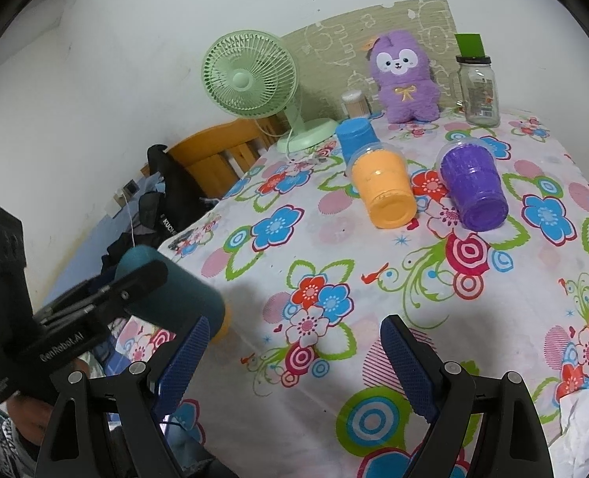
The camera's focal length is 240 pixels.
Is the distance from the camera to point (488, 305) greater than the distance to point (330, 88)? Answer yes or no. No.
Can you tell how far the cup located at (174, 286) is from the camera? 17.0 centimeters.
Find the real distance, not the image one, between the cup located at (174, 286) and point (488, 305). 25.4 centimeters.
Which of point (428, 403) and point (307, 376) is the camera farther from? Point (307, 376).
